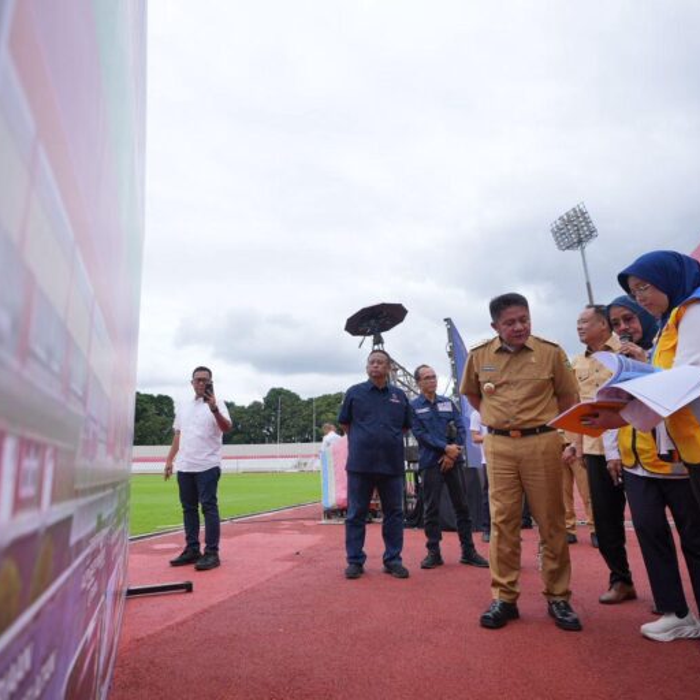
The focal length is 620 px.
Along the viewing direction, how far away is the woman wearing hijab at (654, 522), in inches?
It's about 109.2 inches away.
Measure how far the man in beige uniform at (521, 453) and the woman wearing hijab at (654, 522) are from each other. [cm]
~62.7 centimeters
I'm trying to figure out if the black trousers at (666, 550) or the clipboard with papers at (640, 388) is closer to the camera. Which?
Closer: the clipboard with papers
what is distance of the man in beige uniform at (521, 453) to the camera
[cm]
Depth: 296.4 centimeters.
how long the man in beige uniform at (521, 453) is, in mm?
Looks like 1610 millimeters.
